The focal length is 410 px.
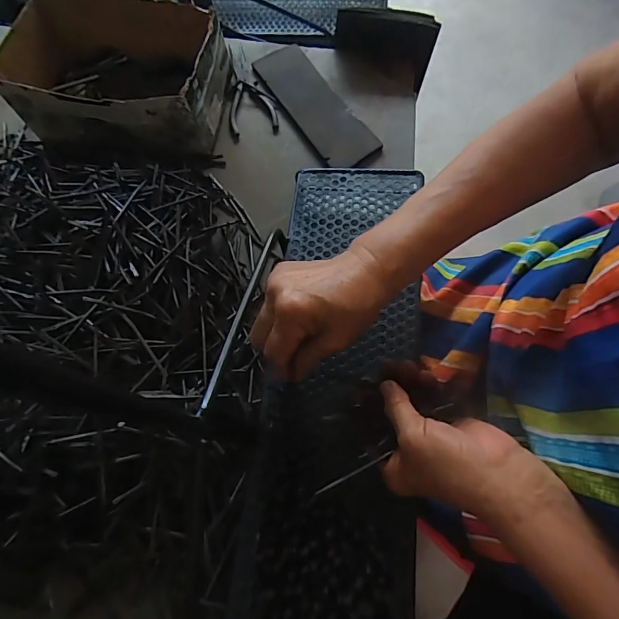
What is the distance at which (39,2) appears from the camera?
54.1cm

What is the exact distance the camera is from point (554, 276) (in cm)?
39.9

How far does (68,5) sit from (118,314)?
1.591ft

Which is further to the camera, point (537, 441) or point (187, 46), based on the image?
point (187, 46)

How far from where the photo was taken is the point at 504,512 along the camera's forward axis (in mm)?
271

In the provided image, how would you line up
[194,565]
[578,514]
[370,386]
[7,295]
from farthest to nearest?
[7,295] → [194,565] → [370,386] → [578,514]

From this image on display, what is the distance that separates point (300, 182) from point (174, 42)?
0.323m

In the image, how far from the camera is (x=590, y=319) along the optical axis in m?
0.280

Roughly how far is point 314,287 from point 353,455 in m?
0.138

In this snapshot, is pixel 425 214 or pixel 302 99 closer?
pixel 425 214

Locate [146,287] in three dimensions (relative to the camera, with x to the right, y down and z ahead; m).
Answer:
(-0.174, -0.025, 0.434)

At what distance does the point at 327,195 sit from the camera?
1.549ft

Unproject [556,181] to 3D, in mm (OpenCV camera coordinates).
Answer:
(192, -100, 325)

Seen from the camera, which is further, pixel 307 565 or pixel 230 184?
pixel 230 184

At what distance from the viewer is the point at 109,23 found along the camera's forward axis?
0.567m

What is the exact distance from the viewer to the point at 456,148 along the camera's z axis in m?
1.311

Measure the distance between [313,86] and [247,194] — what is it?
0.217 metres

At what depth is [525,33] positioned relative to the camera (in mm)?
1461

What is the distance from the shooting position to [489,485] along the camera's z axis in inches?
10.82

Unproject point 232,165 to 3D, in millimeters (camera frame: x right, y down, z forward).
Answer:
(-113, -211, 586)

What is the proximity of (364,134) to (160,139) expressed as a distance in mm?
288

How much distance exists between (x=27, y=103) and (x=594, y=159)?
2.171ft

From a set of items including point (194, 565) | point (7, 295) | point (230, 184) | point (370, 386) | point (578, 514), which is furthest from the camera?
point (230, 184)
